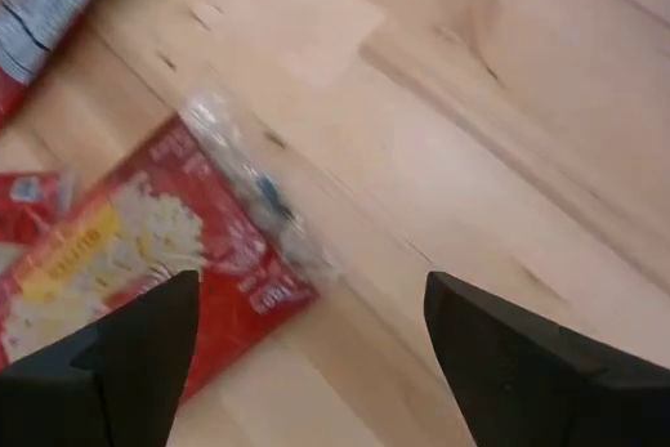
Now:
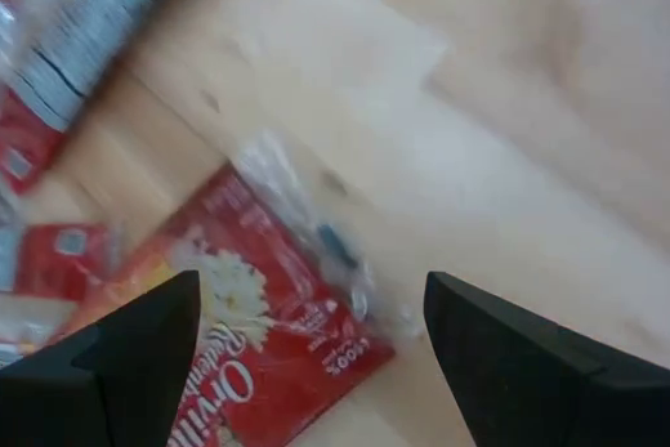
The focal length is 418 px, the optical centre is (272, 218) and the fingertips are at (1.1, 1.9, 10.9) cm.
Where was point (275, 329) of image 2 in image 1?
[208, 269]
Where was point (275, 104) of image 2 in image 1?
[223, 65]
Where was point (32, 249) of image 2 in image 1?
out of view
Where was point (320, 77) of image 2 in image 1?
[266, 43]
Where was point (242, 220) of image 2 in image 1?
[185, 167]
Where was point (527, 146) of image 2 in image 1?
[443, 107]
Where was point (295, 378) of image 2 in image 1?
[224, 314]
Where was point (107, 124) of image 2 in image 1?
[68, 78]
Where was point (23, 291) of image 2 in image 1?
out of view
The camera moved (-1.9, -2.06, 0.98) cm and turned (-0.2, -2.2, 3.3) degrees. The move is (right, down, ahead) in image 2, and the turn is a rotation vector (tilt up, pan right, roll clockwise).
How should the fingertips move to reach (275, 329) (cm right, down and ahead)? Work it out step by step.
In image 1: (208, 269)
Lens distortion: small
With the camera's turn undone = (208, 269) rotated by (0.2, 2.2, -3.3) degrees = (227, 270)
Parallax in y = 270 - 329 = -59 px
Pixels from centre = 270 - 218 = 52 px
Depth = (focal length * move down - pixels from centre * move ahead) / parallax = (418 * (-2.06) - 52 * 0.98) / (-59) = (-861.08 - 50.96) / (-59) = -912.04 / (-59) = 15.5 cm
Right of the camera = (x - centre x) * depth / focal length = (275 - 272) * 15.5 / 418 = 0.1 cm
Down from the camera = (y - centre y) * depth / focal length = (329 - 218) * 15.5 / 418 = 4.1 cm
From the fingertips = (right, down, depth) - fingertips = (0.1, 4.1, 15.5) - (1.1, 1.9, 10.9) = (-1.0, 2.2, 4.6) cm
If I closed now, would that point be between the fingertips? no
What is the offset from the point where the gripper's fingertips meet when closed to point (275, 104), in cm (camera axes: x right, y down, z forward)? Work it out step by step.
In image 1: (223, 65)
Lens distortion: small
With the camera's turn undone = (223, 65) rotated by (0.2, 2.2, -3.3) degrees = (230, 67)
Parallax in x = 230 - 275 = -45 px
Pixels from centre = 230 - 272 = -42 px
Depth = (focal length * move right - pixels from centre * move ahead) / parallax = (418 * (-1.9) - (-42) * 0.98) / (-45) = (-794.2 - (-41.16)) / (-45) = -753.04 / (-45) = 16.7 cm
Right of the camera = (x - centre x) * depth / focal length = (275 - 272) * 16.7 / 418 = 0.1 cm
Down from the camera = (y - centre y) * depth / focal length = (104 - 218) * 16.7 / 418 = -4.6 cm
From the fingertips = (right, down, depth) - fingertips = (0.1, -4.6, 16.7) - (1.1, 1.9, 10.9) = (-1.0, -6.5, 5.8) cm
If I closed now, would that point be between the fingertips? no
